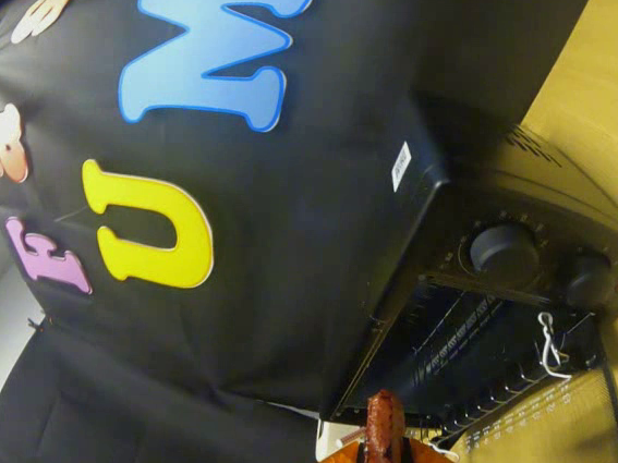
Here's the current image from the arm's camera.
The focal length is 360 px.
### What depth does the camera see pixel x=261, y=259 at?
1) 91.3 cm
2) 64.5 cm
2)

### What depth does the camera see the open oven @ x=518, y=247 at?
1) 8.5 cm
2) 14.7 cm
2)

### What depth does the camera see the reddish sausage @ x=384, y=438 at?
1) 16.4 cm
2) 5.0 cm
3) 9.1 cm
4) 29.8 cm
3)

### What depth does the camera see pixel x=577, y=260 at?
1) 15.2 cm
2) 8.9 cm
1)

